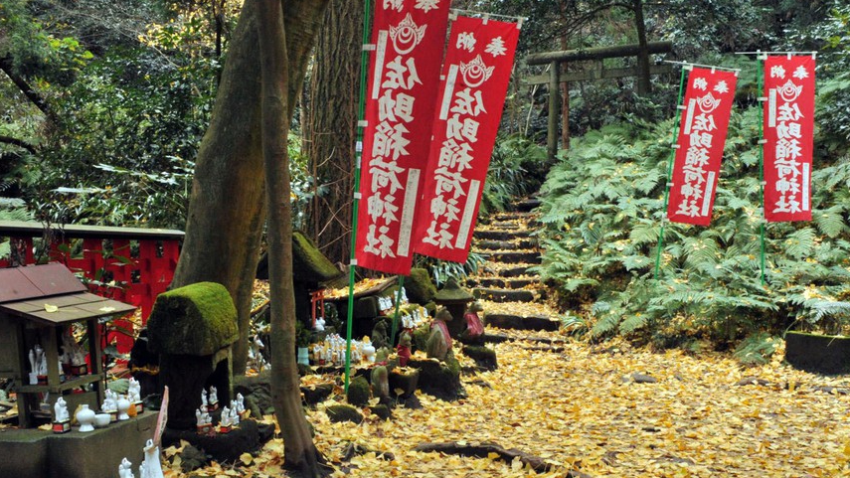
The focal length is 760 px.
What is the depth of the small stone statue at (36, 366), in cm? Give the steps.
Edges: (37, 344), (38, 383)
True size ≈ 18.8 cm
Size in pixels = √((38 - 37)² + (383 - 344)²) = 39 px
Depth = focal length · true size / size in pixels = 760 · 18.8 / 39 = 366.4 cm
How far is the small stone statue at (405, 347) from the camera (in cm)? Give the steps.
Edges: (404, 328), (404, 366)
True size ≈ 37.4 cm
Size in pixels = 366 - 328 = 38 px
Depth = focal length · true size / size in pixels = 760 · 37.4 / 38 = 748.0 cm
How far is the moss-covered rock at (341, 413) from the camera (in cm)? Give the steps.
Edges: (325, 412), (362, 415)
True size ≈ 31.2 cm
Size in pixels = √((362 - 325)² + (415 - 412)²) = 37 px
Depth = focal length · true size / size in pixels = 760 · 31.2 / 37 = 640.9 cm
